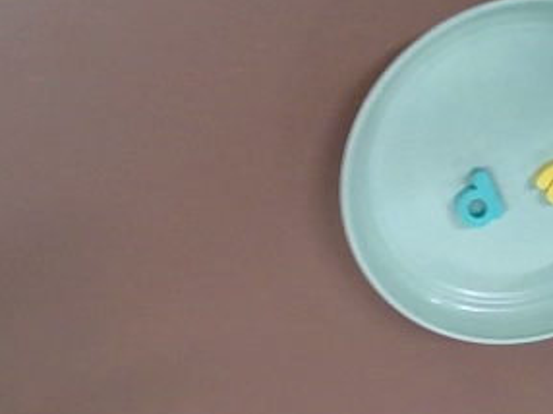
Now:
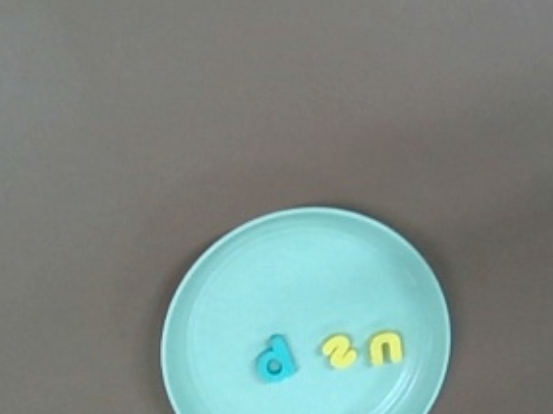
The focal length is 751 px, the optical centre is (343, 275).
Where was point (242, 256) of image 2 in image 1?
[432, 71]
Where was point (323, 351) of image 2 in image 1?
[538, 183]
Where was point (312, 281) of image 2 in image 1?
[521, 96]
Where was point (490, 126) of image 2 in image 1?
out of view
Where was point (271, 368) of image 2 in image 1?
[474, 210]
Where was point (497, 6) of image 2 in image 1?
out of view
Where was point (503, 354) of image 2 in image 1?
out of view
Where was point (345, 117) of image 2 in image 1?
out of view
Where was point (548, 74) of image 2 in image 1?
out of view
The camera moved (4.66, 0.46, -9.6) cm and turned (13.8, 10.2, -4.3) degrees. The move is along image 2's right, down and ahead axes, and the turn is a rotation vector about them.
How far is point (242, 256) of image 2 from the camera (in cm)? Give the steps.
In image 1: (432, 71)
Lens distortion: small
Corrected for the turn = (432, 71) rotated by (-13.8, -10.2, 4.3) degrees = (304, 260)
Shift in x = 304 − 242 = 62 px
Pixels from centre = 304 − 343 = -39 px
Depth = (focal length × move right − pixels from centre × move ahead) ÷ shift = (751 × 4.66 − (-39) × (-9.6)) ÷ 62 = (3499.66 − 374.4) ÷ 62 = 3125.26 ÷ 62 = 50.4 cm
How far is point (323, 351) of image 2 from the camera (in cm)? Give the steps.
In image 1: (538, 183)
Lens distortion: small
Corrected for the turn = (538, 183) rotated by (-13.8, -10.2, 4.3) degrees = (399, 375)
Shift in x = 399 − 323 = 76 px
Pixels from centre = 399 − 343 = 56 px
Depth = (focal length × move right − pixels from centre × move ahead) ÷ shift = (751 × 4.66 − 56 × (-9.6)) ÷ 76 = (3499.66 − (-537.6)) ÷ 76 = 4037.26 ÷ 76 = 53.1 cm
